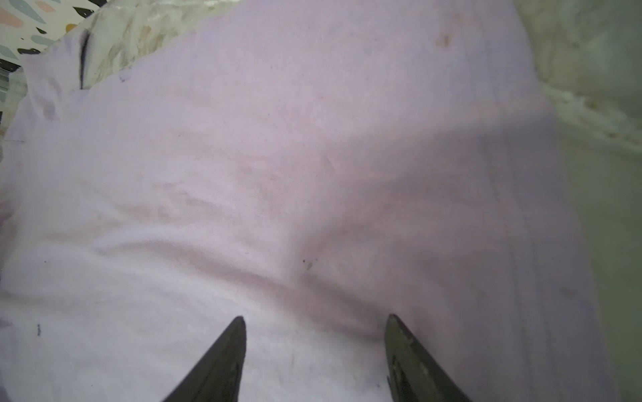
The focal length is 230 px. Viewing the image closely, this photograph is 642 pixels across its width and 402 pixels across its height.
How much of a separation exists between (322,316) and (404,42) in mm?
134

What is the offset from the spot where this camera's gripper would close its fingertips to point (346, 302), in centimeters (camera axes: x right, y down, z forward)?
(1.6, -0.4, 1.3)

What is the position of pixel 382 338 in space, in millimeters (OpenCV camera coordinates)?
(29, 58, 99)

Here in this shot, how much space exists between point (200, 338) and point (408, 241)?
138mm

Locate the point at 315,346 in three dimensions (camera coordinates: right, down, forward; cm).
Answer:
(0.0, 6.9, 11.2)

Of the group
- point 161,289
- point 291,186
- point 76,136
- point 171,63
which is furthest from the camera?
point 76,136

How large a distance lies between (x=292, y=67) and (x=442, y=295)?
139 mm

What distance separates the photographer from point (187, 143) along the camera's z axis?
0.563 feet

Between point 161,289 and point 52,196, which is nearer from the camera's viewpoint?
point 161,289

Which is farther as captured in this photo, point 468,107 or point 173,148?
point 173,148

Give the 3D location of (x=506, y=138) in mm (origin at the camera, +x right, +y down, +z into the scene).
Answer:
(76, -23, 90)

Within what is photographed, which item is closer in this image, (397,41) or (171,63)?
(397,41)

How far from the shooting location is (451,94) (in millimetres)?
100

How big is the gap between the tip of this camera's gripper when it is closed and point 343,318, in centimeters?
1.9

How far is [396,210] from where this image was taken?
10.4 cm

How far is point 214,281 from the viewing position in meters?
0.142

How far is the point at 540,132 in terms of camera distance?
8.6 cm

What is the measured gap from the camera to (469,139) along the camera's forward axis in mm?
95

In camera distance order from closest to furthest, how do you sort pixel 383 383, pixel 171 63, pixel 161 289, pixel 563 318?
pixel 563 318
pixel 383 383
pixel 161 289
pixel 171 63

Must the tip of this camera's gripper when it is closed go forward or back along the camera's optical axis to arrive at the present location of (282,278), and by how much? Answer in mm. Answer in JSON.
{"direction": "forward", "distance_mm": 29}

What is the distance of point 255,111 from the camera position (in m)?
0.146

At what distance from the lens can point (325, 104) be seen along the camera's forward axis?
0.412 ft

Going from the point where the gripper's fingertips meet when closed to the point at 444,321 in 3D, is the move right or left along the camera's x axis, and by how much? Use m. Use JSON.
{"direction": "right", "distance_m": 0.053}

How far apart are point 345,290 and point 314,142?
0.074 meters

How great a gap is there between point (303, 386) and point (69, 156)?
35.0cm

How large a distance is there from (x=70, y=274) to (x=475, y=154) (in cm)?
34.8

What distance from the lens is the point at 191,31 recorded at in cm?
19.3
